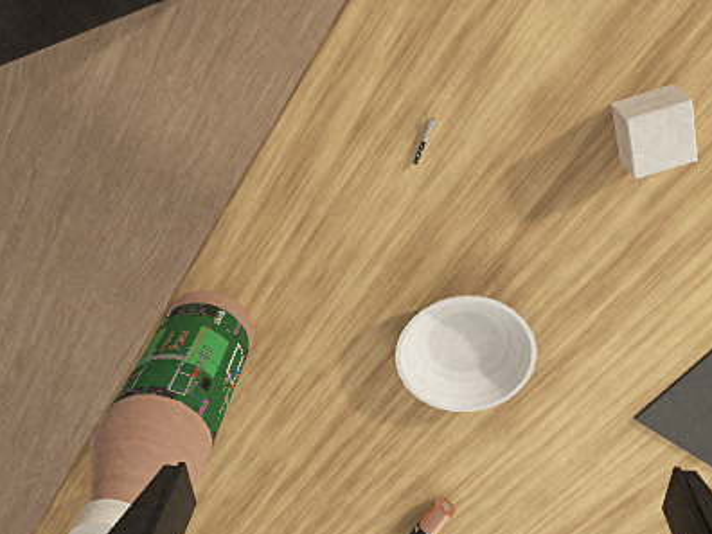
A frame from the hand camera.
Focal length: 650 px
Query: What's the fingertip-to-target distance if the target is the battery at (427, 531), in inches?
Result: 15.3 inches
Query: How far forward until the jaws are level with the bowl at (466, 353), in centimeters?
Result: 25.6 centimeters
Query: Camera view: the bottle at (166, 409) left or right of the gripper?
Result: Left
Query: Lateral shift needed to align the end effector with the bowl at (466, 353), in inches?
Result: Right 0.9 inches
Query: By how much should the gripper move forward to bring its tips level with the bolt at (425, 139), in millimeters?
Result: 254 millimeters
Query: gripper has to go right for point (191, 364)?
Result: Nope
